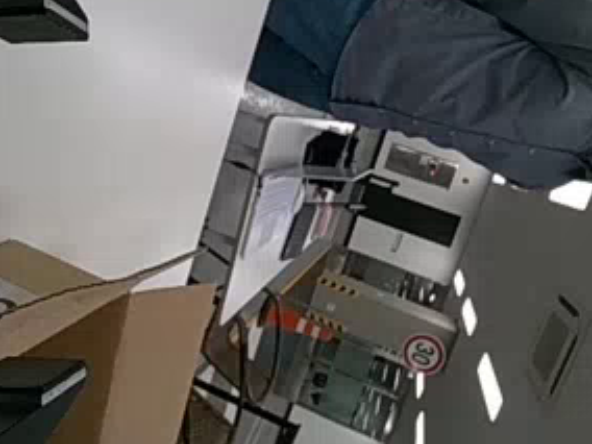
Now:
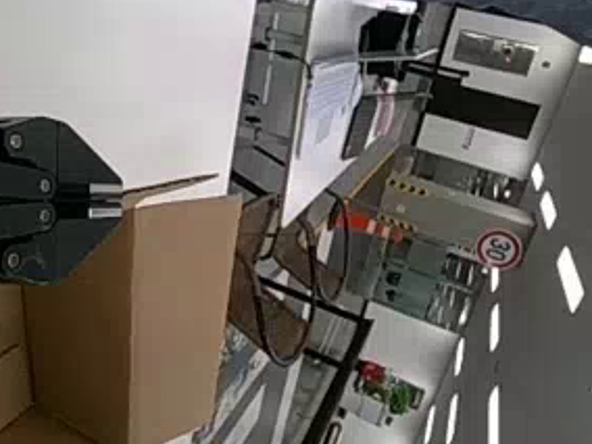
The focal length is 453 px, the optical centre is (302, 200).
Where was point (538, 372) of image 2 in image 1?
out of view
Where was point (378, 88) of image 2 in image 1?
[317, 196]
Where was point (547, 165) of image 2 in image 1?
[468, 272]
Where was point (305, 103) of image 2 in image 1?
[253, 209]
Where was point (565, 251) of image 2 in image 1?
[485, 357]
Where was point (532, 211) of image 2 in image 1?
[455, 316]
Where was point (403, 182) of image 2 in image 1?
[334, 281]
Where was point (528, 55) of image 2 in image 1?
[450, 171]
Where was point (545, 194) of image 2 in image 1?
[466, 301]
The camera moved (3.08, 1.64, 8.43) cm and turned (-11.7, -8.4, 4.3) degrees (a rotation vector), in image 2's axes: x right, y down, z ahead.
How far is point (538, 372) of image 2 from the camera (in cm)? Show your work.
Same point in image 1: out of view, so can't triangulate
Depth ≈ 492.2 cm
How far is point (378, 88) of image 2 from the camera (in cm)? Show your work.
Same point in image 1: (317, 196)
Lens distortion: small
With the camera's turn undone = (317, 196) rotated by (11.7, 8.4, -4.3) degrees = (382, 97)
Disparity in y = 97 − 88 = 9 px, too small to triangulate
Depth ≈ 164.1 cm
